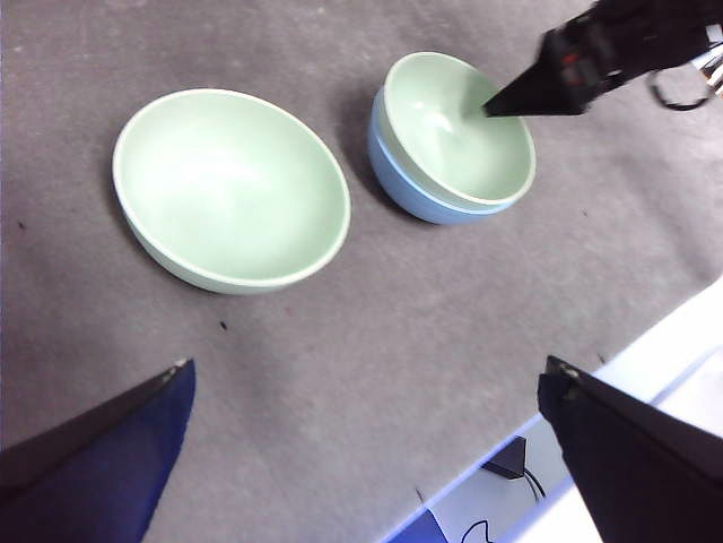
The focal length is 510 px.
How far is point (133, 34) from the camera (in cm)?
39.1
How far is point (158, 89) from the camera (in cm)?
37.9
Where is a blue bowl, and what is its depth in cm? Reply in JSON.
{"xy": [410, 197], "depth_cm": 39.6}
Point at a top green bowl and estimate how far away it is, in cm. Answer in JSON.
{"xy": [472, 158], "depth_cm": 47.0}
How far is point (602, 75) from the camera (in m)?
0.386
